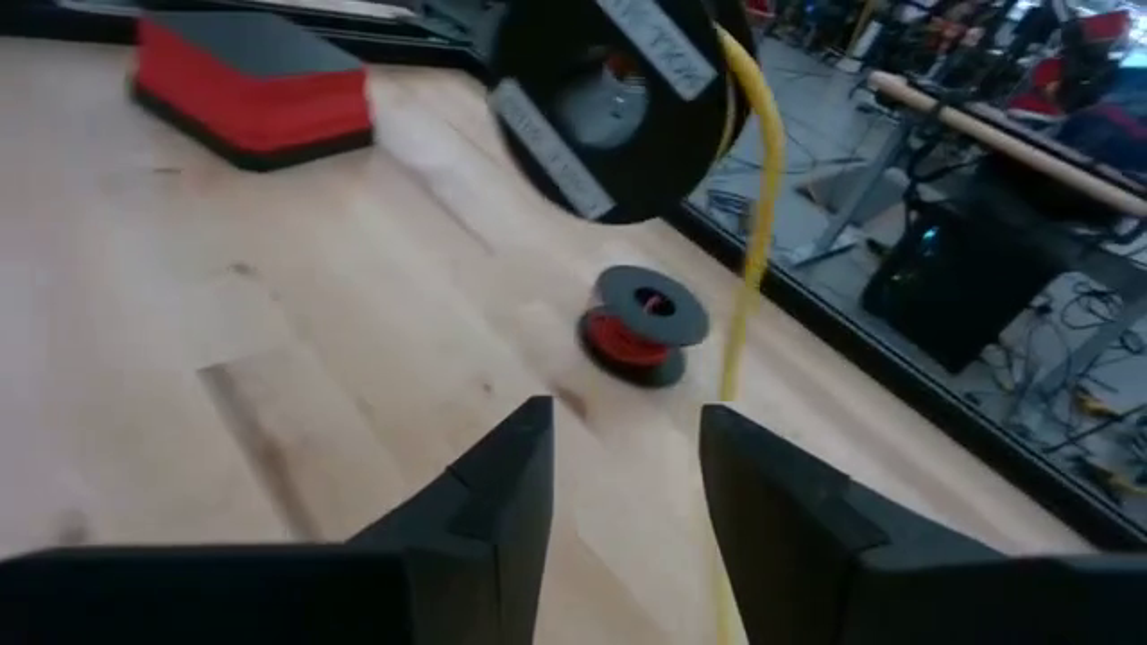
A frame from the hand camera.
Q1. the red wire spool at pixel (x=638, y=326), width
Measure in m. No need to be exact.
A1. Side to side, the width of the red wire spool at pixel (x=638, y=326) is about 0.05 m.

